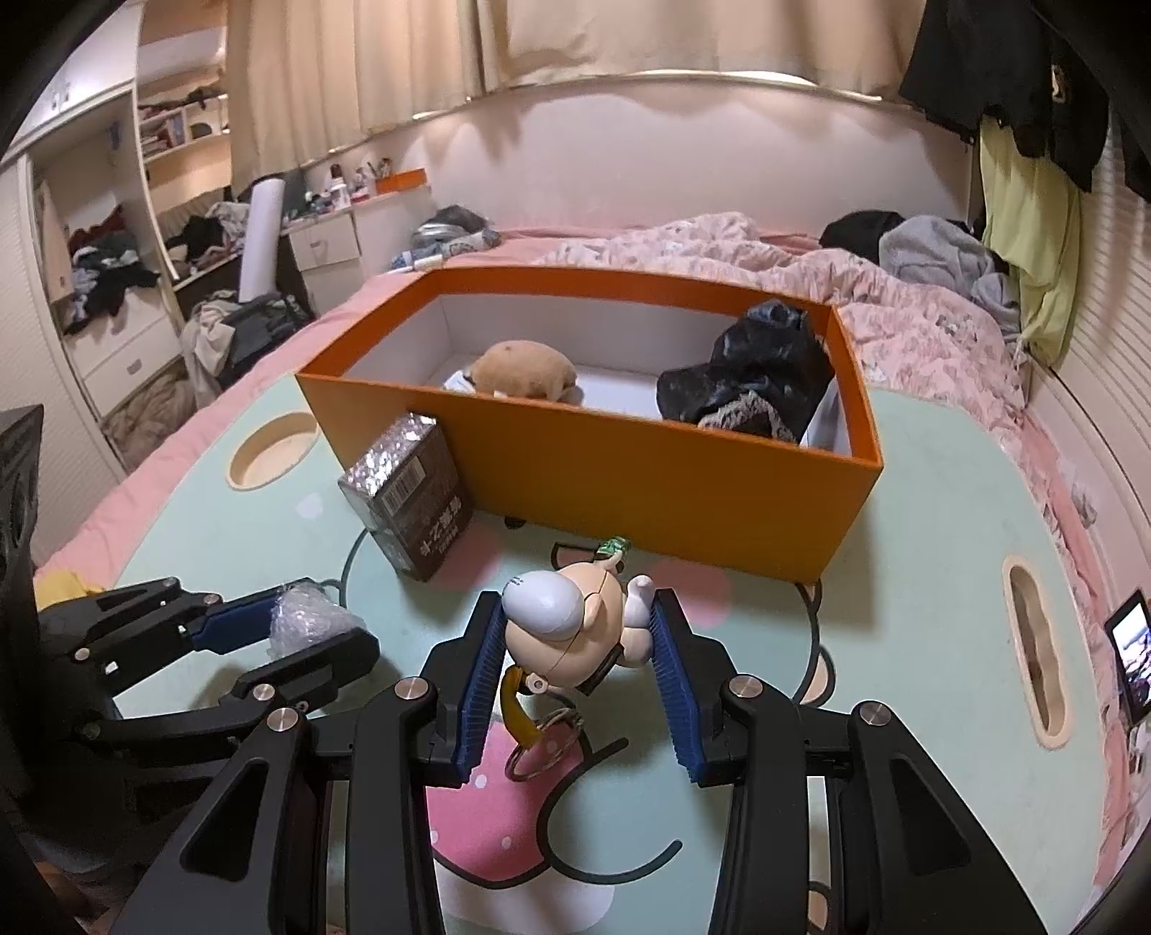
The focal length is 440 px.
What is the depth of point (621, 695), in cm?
13.5
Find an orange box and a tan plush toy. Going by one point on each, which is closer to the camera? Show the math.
Orange box: at (753, 504), depth ≈ 13.6 cm
Tan plush toy: at (513, 368), depth ≈ 21.7 cm
Comparison: 13.6 < 21.7
Closer: orange box
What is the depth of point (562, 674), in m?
0.10
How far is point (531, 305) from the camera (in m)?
0.24
